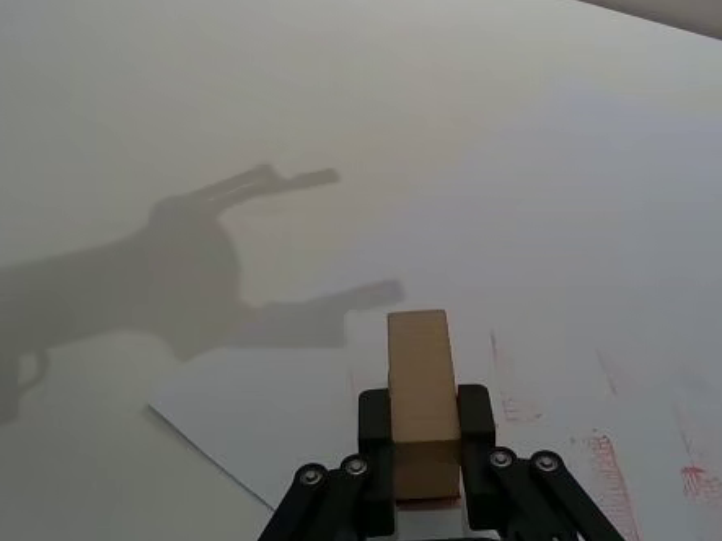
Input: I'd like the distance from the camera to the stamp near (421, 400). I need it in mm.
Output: That's 165 mm.
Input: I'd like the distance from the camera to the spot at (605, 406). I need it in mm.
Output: That's 201 mm.
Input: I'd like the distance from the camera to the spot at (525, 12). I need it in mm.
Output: That's 437 mm.
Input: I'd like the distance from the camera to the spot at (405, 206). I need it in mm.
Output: That's 281 mm.
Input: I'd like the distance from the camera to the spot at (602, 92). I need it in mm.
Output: That's 350 mm.
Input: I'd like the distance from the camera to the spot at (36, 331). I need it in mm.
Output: That's 254 mm.
